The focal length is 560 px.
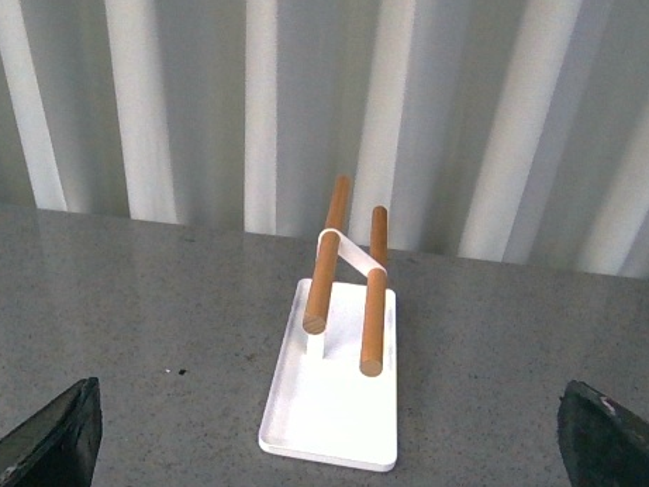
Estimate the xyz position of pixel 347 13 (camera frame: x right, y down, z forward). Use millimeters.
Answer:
(23, -251, 637)

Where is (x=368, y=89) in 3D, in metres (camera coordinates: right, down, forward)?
(0.048, -0.174, 0.660)

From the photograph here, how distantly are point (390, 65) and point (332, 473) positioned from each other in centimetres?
42.8

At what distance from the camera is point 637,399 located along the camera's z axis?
1.700 feet

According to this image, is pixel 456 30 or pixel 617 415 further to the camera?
pixel 456 30

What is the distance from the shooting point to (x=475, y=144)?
27.53 inches

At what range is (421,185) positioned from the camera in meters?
0.71

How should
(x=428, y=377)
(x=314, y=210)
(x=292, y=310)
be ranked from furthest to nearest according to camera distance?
(x=314, y=210) > (x=292, y=310) > (x=428, y=377)

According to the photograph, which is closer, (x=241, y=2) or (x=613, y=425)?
(x=613, y=425)

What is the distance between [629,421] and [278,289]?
1.802 ft

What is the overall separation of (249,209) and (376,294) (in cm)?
34.0

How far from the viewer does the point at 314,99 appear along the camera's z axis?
66.9cm

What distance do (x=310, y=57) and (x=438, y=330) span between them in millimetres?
329

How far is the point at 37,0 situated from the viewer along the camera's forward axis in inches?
24.30

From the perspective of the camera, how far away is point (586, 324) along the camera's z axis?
0.62m

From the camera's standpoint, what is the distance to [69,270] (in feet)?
2.05

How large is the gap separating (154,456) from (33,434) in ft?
1.19

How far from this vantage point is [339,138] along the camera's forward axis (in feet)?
2.34

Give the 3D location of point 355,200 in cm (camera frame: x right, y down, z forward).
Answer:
(3.9, -5.4, 73.2)

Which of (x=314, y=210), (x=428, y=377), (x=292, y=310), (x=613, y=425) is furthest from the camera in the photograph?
(x=314, y=210)

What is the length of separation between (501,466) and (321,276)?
20.4 centimetres

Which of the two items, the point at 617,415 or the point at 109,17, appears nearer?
the point at 617,415

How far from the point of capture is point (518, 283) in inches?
27.08
